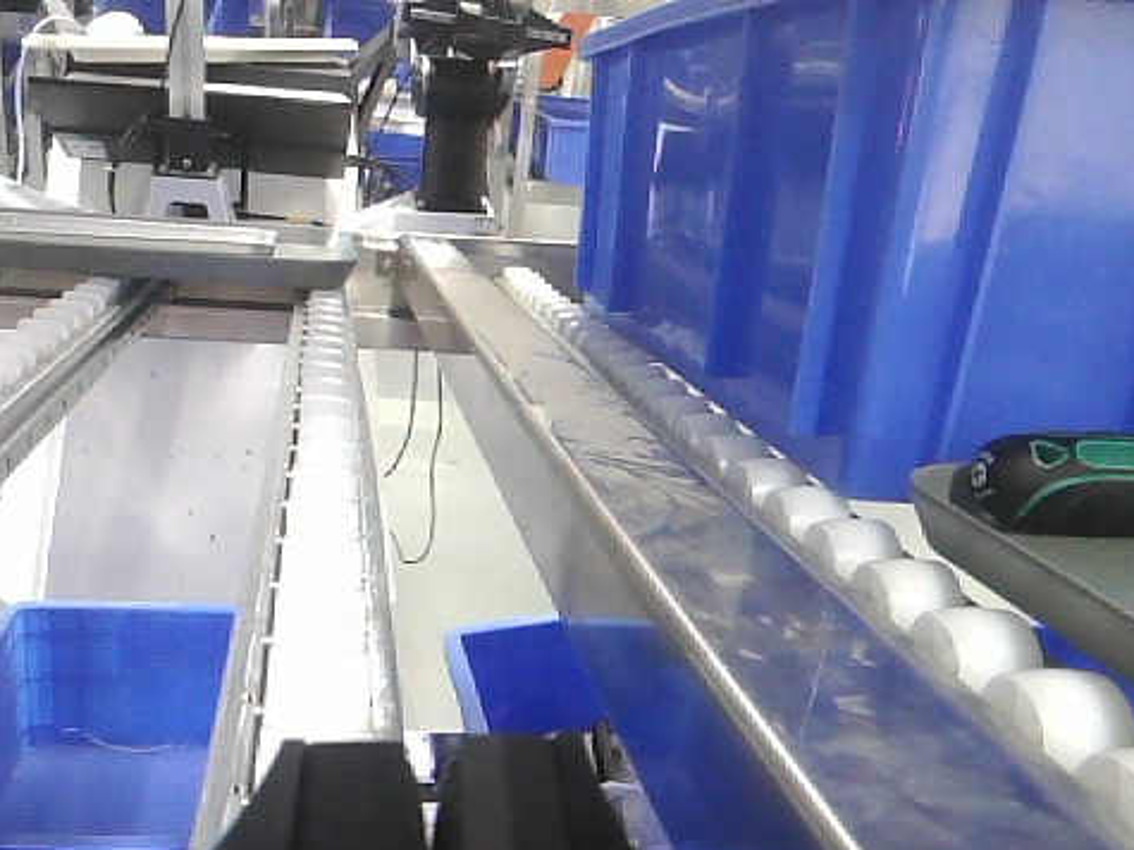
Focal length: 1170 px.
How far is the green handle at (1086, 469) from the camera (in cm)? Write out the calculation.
Real size ≈ 3.1 cm
Edges: (1086, 433), (1086, 536)
Size in pixels = 536 - 433 = 103 px
Distance = focal length × real size / size in pixels = 1170 × 3.1 / 103 = 35.2 cm
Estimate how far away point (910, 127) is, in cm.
35.0
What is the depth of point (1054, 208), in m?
0.349
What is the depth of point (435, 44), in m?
1.188
